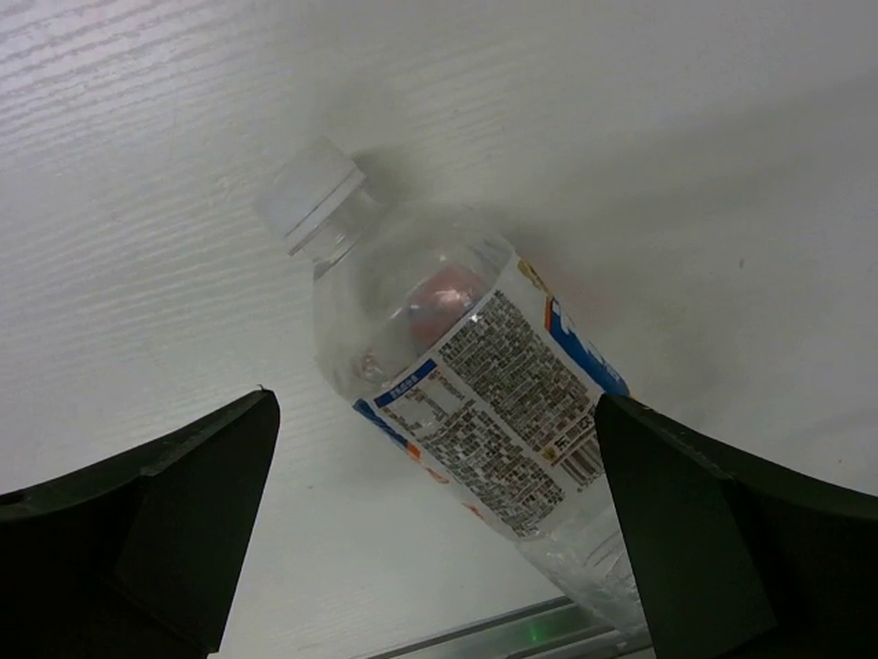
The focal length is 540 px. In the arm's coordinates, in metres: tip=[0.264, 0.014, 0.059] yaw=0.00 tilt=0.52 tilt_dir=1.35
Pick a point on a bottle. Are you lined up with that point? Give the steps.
Bottle: at (446, 342)
Where the gripper would land: (434, 403)
Gap right in the picture ≈ 0.003 m
Gap up in the picture ≈ 0.019 m
Picture right, in the arm's axes = (cos(yaw), sin(yaw)) = (cos(0.00), sin(0.00)) = (1.000, 0.000)
Picture up, in the arm's axes = (-sin(yaw), cos(yaw)) = (0.000, 1.000)
Move = gap right * picture right + gap up * picture up = 0.003 * (1.000, 0.000) + 0.019 * (0.000, 1.000) = (0.003, 0.019) m
Goal = tip + move = (0.264, 0.014) + (0.003, 0.019) = (0.267, 0.033) m
Length of the move = sqrt(0.003^2 + 0.019^2) = 0.019 m
Lined up (within 0.02 m)? 0.019 < 0.02, so yes
